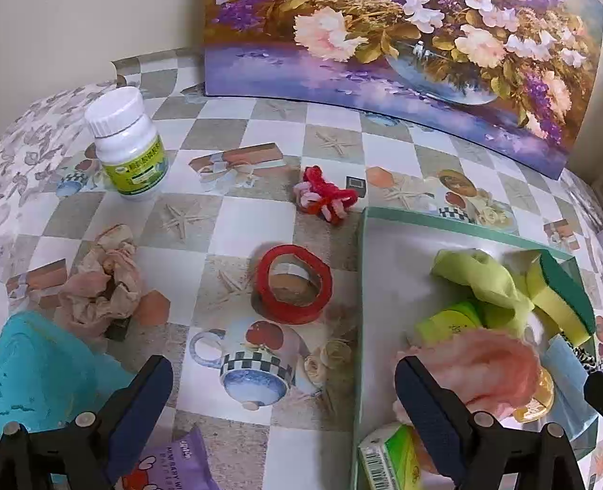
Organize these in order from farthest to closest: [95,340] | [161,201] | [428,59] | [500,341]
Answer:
[428,59] > [161,201] > [95,340] > [500,341]

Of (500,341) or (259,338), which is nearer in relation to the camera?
(500,341)

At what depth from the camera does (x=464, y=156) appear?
13.14 inches

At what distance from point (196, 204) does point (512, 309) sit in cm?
27.4

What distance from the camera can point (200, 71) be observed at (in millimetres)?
361

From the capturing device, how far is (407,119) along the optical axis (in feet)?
1.159

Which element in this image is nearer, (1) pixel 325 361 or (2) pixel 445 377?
(2) pixel 445 377

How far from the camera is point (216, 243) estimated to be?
232 millimetres

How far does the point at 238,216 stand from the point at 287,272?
67 mm

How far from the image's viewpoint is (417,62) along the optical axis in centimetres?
29.9

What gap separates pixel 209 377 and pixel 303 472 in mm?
93

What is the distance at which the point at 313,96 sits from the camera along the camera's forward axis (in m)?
0.346

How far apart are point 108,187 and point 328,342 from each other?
26.6 centimetres

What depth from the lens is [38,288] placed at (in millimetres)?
190

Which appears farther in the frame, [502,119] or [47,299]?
[502,119]

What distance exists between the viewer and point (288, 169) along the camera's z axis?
281 millimetres

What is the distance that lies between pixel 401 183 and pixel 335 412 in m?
0.225

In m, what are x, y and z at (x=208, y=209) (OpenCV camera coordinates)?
(-0.082, -0.033, 0.250)

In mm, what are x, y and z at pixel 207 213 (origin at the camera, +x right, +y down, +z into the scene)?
(-82, -29, 247)

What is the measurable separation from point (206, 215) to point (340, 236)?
0.386ft

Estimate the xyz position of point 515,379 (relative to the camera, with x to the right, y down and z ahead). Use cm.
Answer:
(14.5, 8.2, 13.9)

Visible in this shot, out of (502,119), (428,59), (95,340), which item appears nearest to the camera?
(95,340)

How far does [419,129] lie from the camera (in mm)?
350
